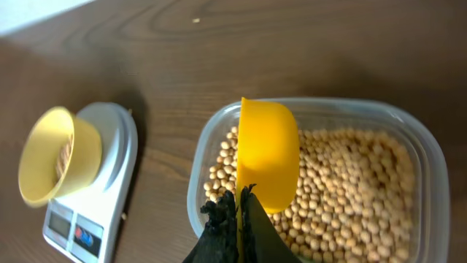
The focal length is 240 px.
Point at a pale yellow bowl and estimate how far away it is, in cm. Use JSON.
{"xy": [59, 124], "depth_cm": 32.8}
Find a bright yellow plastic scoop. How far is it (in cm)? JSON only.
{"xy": [268, 157], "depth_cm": 11.8}
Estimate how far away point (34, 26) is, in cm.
68.3
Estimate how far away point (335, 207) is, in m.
0.16
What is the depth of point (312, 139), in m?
0.18
